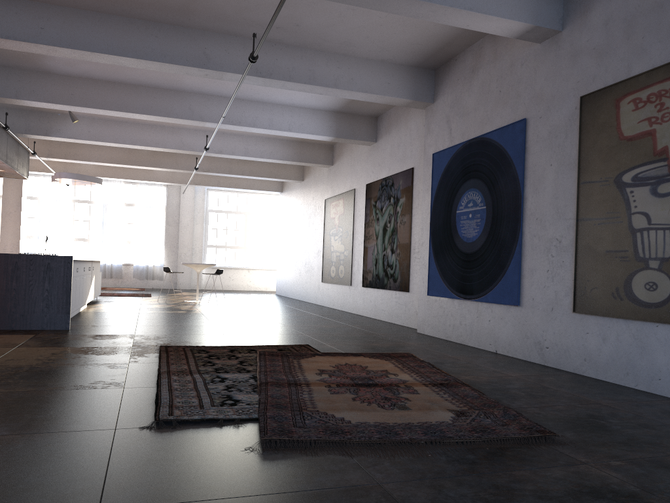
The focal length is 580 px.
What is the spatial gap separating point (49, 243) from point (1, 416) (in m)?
18.4

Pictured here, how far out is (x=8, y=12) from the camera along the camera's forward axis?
6.81 metres

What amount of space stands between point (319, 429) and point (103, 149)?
1414 cm

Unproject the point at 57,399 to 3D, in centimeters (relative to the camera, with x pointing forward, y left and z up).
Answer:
(376, 196, -88)

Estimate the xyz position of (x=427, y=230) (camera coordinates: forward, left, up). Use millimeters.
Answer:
(8737, -1024, 512)

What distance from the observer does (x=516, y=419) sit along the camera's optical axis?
357 centimetres

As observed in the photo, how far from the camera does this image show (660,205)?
4.74 m

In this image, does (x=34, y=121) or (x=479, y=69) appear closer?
(x=479, y=69)

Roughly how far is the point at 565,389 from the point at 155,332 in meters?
5.23

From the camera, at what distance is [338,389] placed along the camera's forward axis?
4.23 metres

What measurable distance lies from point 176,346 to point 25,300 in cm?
259

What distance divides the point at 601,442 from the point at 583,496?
36.4 inches

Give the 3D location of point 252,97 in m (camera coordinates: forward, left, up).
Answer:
(10.46, 1.93, 3.01)

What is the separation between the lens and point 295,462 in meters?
2.71

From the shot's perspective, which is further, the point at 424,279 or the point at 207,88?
the point at 207,88

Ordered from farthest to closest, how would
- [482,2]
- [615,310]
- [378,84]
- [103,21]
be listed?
[378,84], [103,21], [482,2], [615,310]

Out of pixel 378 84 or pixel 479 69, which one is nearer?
pixel 479 69

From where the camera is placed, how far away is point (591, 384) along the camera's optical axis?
5.06 meters

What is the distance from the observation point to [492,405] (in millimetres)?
3896

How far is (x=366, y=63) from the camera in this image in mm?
8341

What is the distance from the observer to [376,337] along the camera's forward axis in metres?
7.99

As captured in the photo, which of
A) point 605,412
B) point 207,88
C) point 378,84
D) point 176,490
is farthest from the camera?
point 207,88

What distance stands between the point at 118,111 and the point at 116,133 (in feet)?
9.61
